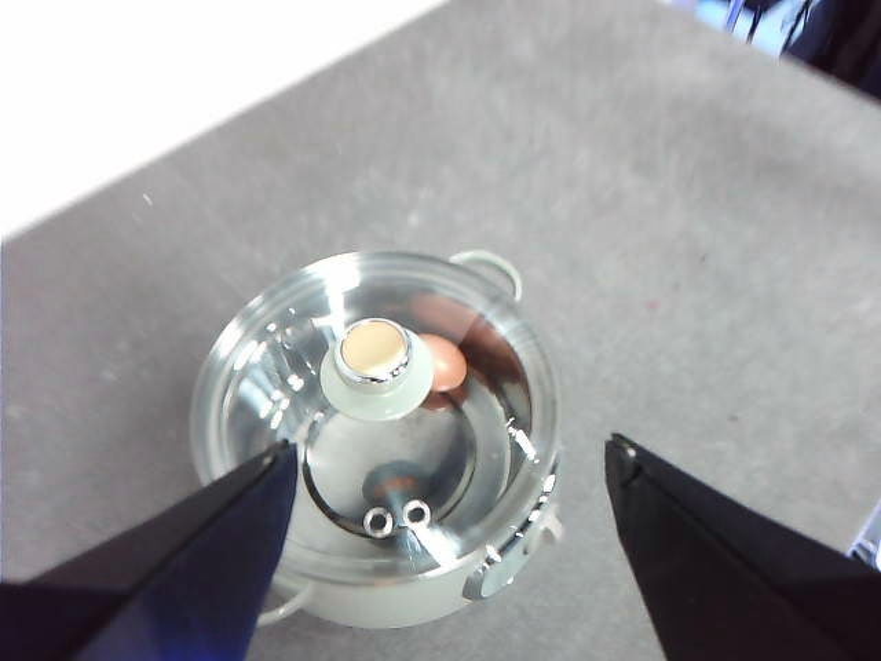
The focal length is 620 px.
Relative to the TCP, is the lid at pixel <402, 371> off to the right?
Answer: no
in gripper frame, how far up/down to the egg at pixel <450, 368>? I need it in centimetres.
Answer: 13.0 cm down
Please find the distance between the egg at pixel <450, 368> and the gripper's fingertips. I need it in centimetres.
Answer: 36.4 cm
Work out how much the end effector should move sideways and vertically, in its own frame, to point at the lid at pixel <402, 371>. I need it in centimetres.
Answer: 2.8 cm to the left, then 7.8 cm down
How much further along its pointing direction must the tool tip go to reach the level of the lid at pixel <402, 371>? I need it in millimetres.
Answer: 220 mm
